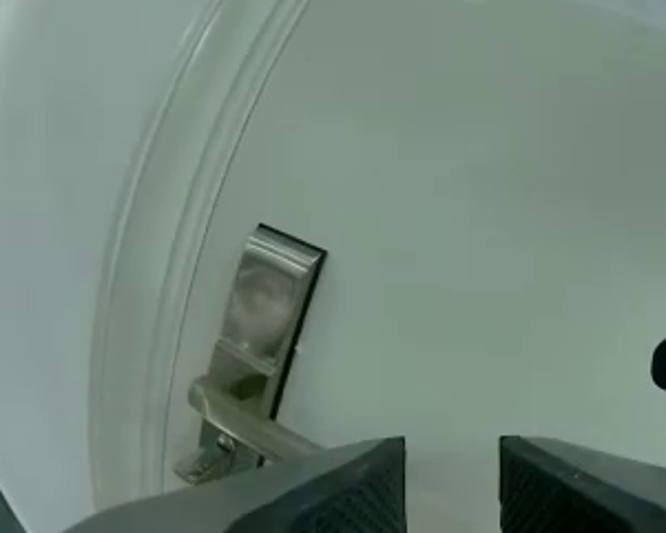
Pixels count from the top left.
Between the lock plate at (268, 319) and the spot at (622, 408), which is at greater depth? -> the lock plate at (268, 319)
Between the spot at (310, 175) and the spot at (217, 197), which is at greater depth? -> the spot at (217, 197)
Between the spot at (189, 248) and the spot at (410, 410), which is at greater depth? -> the spot at (189, 248)
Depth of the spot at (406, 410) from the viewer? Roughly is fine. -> 23 centimetres
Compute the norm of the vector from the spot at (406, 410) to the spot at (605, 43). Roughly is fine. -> 32 centimetres
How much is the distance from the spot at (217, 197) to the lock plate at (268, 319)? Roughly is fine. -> 13 centimetres
